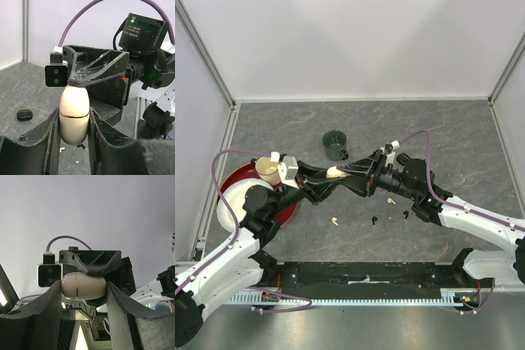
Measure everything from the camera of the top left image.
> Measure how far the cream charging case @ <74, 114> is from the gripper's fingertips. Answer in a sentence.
The distance from the fingertips to the cream charging case @ <74, 114> is 4 cm.
